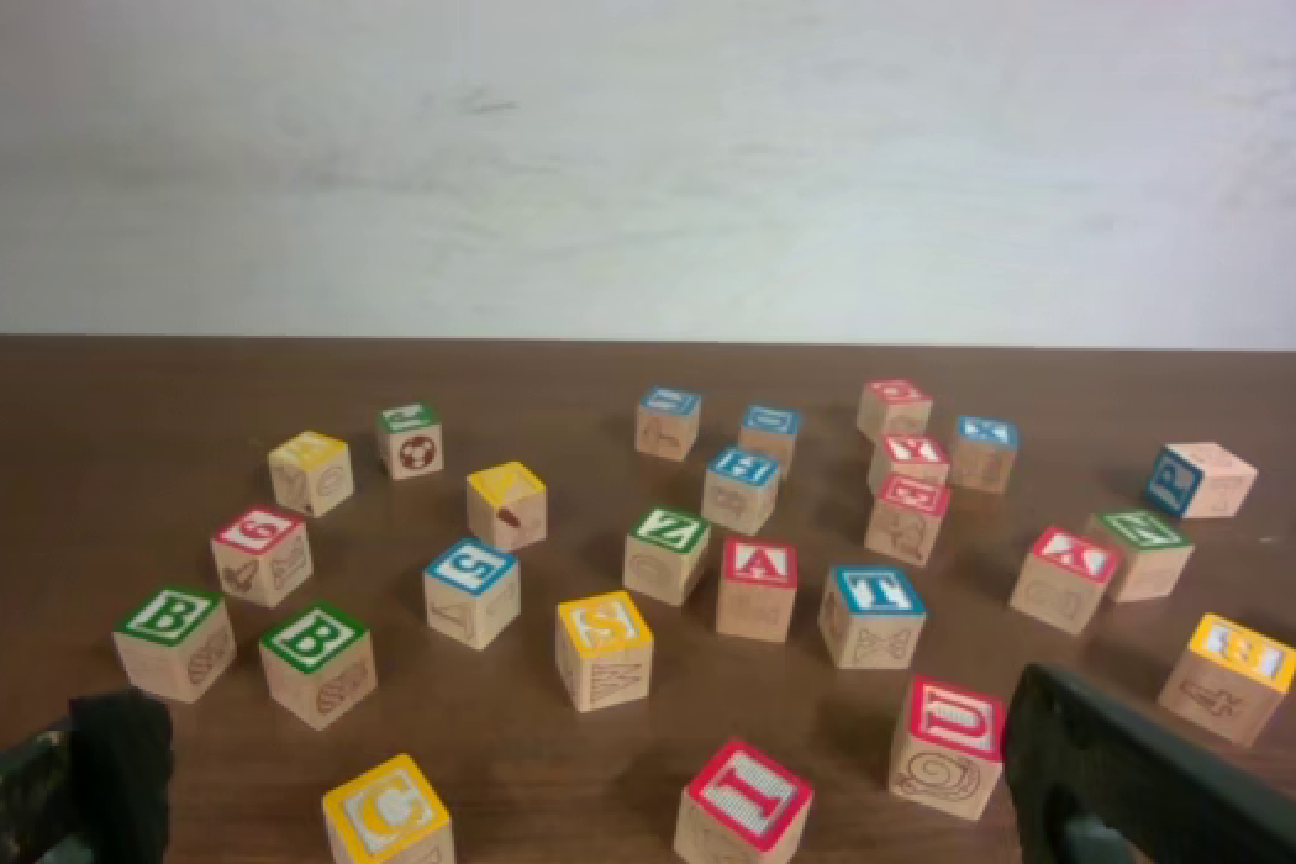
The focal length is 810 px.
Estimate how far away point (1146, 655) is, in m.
0.342
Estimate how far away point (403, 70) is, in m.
0.526
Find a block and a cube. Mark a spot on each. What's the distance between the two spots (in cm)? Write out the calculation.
Block: at (1233, 677), depth ~ 29.6 cm
Cube: at (388, 818), depth ~ 23.7 cm
Offset across the image ~ 30.3 cm
Depth offset = 29.6 - 23.7 = 5.9 cm
Straight-line distance = sqrt(offset across the image**2 + depth offset**2) = sqrt(30.3**2 + 5.9**2) = 30.9 cm
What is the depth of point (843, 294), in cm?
60.6
